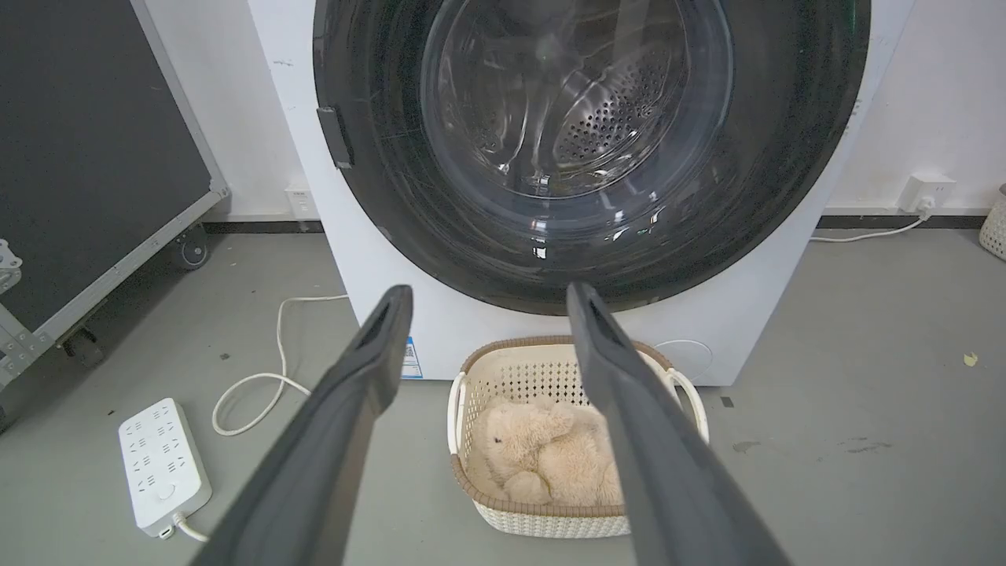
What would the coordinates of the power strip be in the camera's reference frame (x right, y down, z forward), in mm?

(-516, 311, 566)

